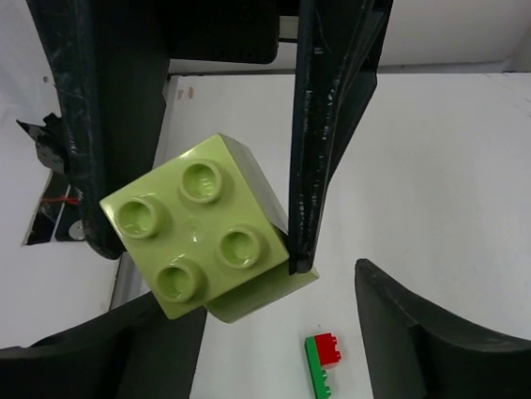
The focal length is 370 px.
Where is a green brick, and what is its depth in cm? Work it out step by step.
Pixel: (198, 223)
Opposite edges: (166, 162), (237, 287)
Apparent size = √((237 - 166)² + (287 - 162)²) = 144 px
Physical size ≈ 3.2 cm
Distance from the camera = focal length × physical size / apparent size = 370 × 3.2 / 144 = 8.2 cm
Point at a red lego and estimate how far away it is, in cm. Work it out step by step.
Pixel: (326, 341)
Opposite edges: (324, 334), (331, 364)
Apparent size = √((331 - 324)² + (364 - 334)²) = 31 px
Physical size ≈ 3.1 cm
Distance from the camera = focal length × physical size / apparent size = 370 × 3.1 / 31 = 37.0 cm
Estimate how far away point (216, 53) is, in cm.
13.2
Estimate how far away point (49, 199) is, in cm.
52.2
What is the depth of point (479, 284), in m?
0.466
